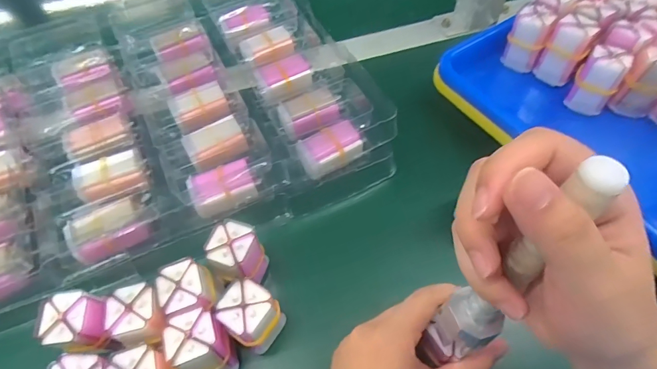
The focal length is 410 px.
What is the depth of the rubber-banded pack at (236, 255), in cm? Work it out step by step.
Edge pixels: (206, 256), (268, 257)
Actual size ~ 4.9 cm
Size in pixels = sqrt((268 - 206)**2 + (257 - 256)**2) = 62 px
Depth = focal length * actual size / size in pixels = 410 * 4.9 / 62 = 32.4 cm
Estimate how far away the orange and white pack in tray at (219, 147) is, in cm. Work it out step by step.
Edge pixels: (188, 156), (243, 132)
Actual size ~ 5.7 cm
Size in pixels = sqrt((243 - 188)**2 + (156 - 132)**2) = 60 px
Depth = focal length * actual size / size in pixels = 410 * 5.7 / 60 = 39.0 cm
